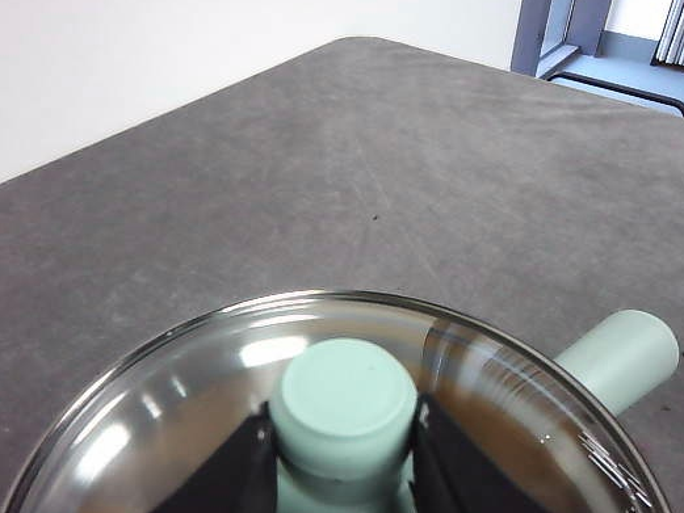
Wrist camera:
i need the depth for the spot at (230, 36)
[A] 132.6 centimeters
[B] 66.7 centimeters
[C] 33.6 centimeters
B
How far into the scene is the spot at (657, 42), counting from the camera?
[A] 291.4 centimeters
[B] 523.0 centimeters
A
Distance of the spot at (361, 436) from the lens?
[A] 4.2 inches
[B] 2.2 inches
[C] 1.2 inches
A
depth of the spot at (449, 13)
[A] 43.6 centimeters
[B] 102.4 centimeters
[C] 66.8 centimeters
B
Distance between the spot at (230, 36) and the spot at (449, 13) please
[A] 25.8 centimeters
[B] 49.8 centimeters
B
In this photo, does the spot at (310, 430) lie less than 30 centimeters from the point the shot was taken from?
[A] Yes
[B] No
A
